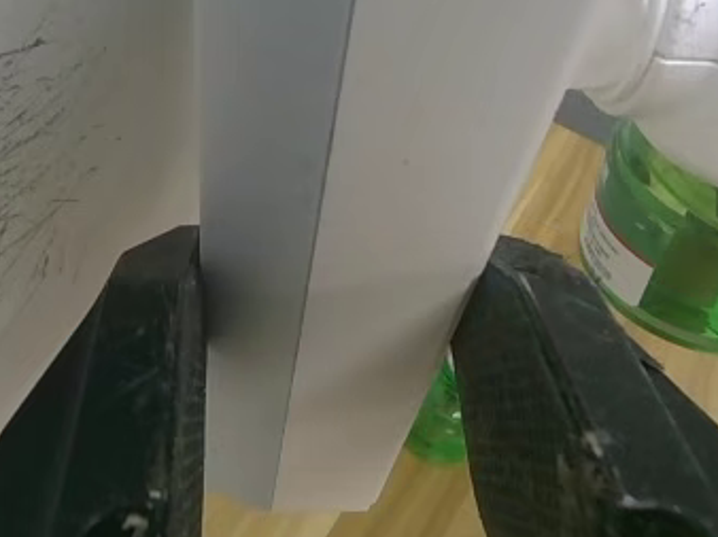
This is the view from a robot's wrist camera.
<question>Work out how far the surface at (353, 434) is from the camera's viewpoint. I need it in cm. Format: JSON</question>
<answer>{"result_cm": 10.6}</answer>
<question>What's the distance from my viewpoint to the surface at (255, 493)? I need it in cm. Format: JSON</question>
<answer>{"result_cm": 11.8}</answer>
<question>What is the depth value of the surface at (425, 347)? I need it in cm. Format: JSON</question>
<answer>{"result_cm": 9.1}</answer>
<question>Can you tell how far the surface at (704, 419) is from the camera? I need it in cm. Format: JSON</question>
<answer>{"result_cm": 7.1}</answer>
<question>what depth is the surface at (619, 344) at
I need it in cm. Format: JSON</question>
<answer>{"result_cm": 7.3}</answer>
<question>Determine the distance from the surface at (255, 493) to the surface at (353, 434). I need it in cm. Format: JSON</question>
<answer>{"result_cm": 2.2}</answer>
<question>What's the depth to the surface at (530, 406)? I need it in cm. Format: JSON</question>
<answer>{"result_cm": 7.4}</answer>
